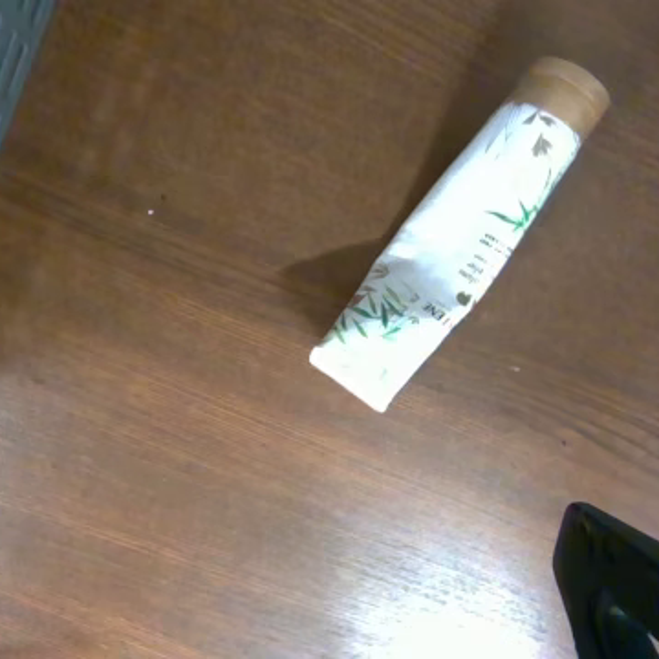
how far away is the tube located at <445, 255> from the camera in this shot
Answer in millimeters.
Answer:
333
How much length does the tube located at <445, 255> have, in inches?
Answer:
8.2
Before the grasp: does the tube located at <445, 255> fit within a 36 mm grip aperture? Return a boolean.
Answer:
False
